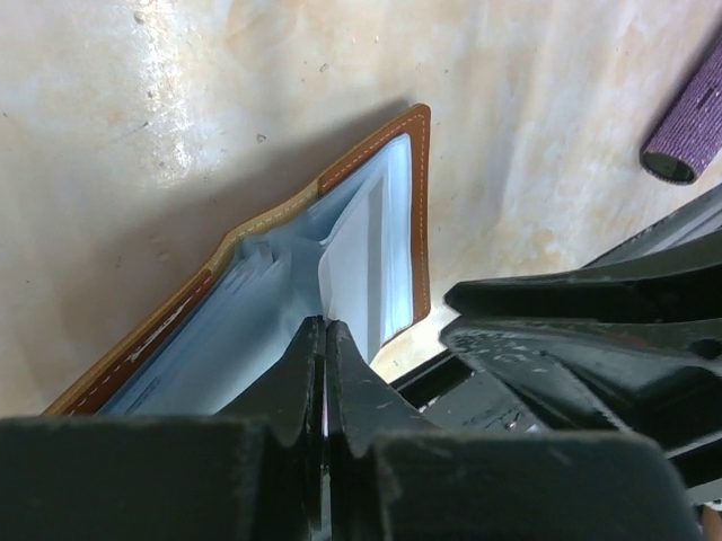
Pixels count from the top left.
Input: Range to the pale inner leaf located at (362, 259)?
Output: 0.160 m.
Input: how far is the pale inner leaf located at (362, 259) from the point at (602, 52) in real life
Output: 0.183 m.
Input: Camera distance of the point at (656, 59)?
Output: 0.294 m.
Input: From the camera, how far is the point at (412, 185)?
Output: 0.175 m.
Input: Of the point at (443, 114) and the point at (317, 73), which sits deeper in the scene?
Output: The point at (443, 114).
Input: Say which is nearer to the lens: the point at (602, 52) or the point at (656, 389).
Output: The point at (656, 389).
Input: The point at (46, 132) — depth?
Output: 0.102 m.
